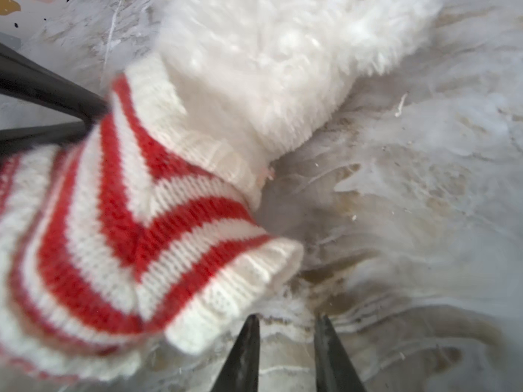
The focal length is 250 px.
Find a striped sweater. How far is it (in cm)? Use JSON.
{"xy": [121, 252], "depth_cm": 8.3}
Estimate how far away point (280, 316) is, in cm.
13.1
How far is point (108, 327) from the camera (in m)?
0.082
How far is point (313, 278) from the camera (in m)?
0.134
